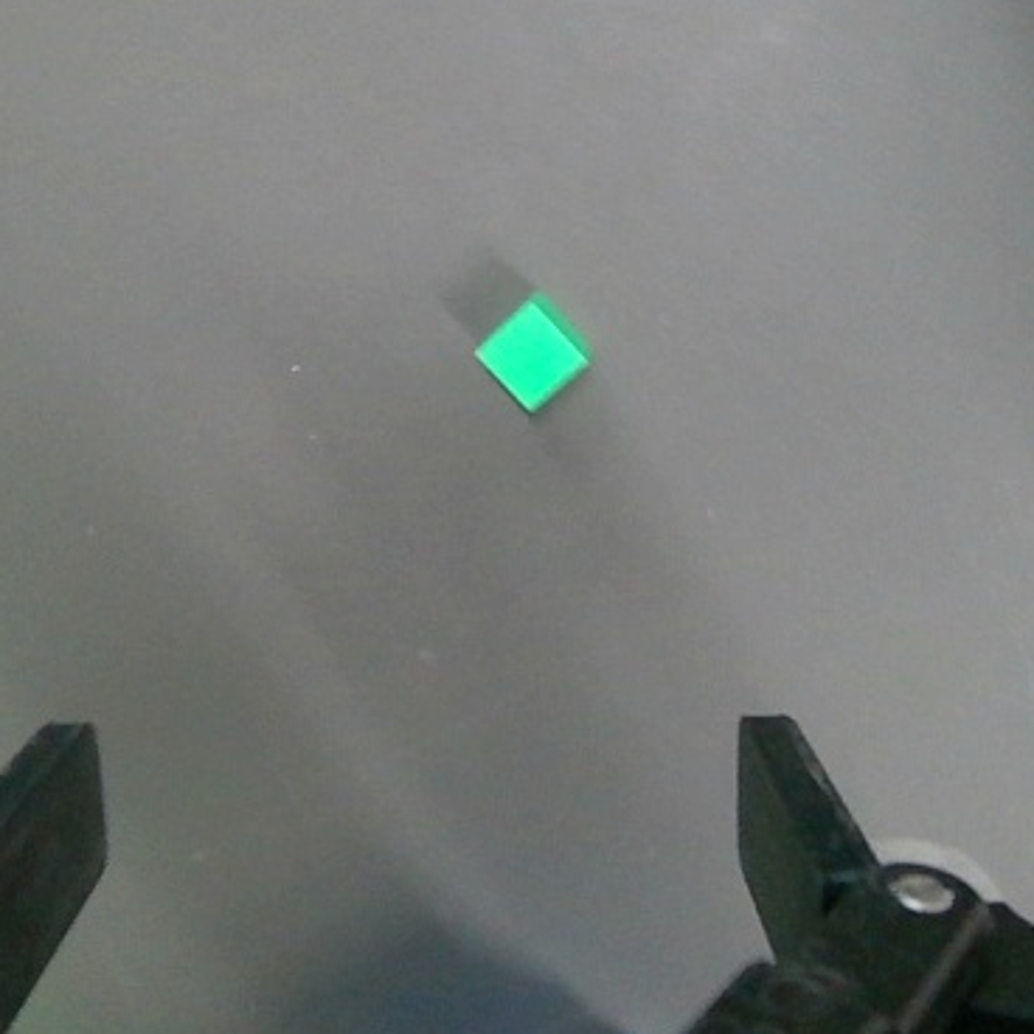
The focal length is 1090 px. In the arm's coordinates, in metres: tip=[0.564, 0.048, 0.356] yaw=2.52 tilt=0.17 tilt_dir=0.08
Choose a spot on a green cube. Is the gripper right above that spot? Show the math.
Green cube: pixel (535, 352)
Spot straight below the gripper: (562, 377)
Gap right in the picture ≈ -0.013 m
Gap up in the picture ≈ 0.011 m
Picture right, in the arm's axes = (cos(yaw), sin(yaw)) = (cos(2.52), sin(2.52)) = (-0.813, 0.582)
Picture up, in the arm's axes = (-sin(yaw), cos(yaw)) = (-0.582, -0.813)
Move = gap right × picture right + gap up × picture up = -0.013 × (-0.813, 0.582) + 0.011 × (-0.582, -0.813) = (0.004, -0.017) m
New position = tip + move = (0.564, 0.048) + (0.004, -0.017) = (0.568, 0.031) m
Length of the move = √(0.004² + (-0.017)²) = 0.017 m
Lined up (within 0.02 m)? 0.017 < 0.02, so yes
